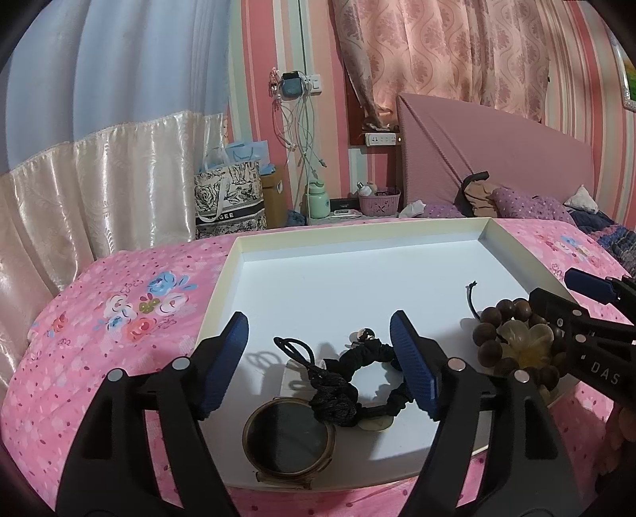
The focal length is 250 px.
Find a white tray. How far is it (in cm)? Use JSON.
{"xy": [357, 279], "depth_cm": 24.4}
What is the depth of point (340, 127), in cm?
102.3
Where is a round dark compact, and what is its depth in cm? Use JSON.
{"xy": [289, 441], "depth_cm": 8.7}
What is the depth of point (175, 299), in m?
0.230
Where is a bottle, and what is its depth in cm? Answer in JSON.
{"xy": [318, 199], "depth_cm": 112.2}
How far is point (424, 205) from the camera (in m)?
0.978
